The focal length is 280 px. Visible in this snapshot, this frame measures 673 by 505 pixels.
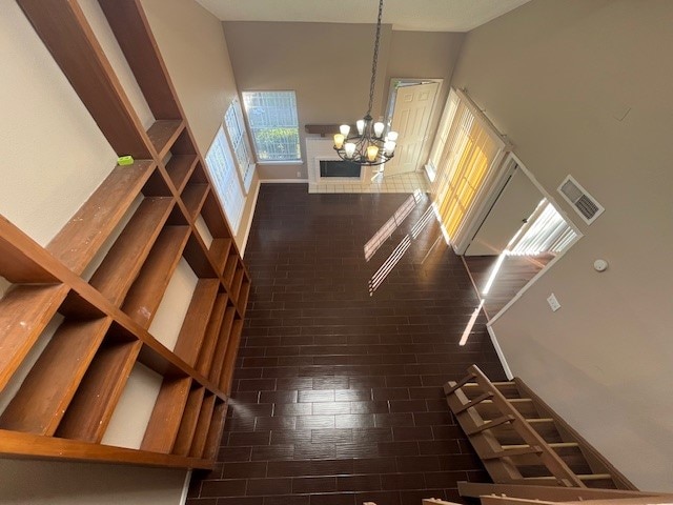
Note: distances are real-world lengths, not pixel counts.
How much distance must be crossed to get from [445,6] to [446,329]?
3808 mm

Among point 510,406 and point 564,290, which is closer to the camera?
point 510,406

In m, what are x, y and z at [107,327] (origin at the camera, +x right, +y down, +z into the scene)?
(-1.05, 0.35, 1.30)

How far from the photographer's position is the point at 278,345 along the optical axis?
3.37m

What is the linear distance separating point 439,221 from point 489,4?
2923 millimetres

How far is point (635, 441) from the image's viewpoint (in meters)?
1.89

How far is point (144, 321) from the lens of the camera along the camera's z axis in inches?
63.9

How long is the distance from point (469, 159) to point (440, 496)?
3952mm

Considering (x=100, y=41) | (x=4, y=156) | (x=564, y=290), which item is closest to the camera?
(x=4, y=156)

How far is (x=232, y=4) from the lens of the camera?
10.9 feet

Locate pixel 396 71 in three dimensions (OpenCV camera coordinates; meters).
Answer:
(0.97, -2.91, 4.54)

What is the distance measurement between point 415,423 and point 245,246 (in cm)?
331

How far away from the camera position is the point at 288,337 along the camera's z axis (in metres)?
3.44

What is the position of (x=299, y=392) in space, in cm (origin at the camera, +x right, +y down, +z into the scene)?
(-40, 150, 302)

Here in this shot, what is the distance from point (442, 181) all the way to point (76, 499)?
5449 millimetres

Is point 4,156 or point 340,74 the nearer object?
point 4,156

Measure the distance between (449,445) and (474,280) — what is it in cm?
224

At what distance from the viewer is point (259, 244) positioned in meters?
4.52

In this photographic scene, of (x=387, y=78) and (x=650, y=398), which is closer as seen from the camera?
(x=650, y=398)

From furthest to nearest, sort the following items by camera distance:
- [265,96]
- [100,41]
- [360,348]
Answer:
[265,96] > [360,348] > [100,41]

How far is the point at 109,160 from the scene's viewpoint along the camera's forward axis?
170 centimetres

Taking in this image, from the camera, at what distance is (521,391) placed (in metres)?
2.95

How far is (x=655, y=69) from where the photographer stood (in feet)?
5.66
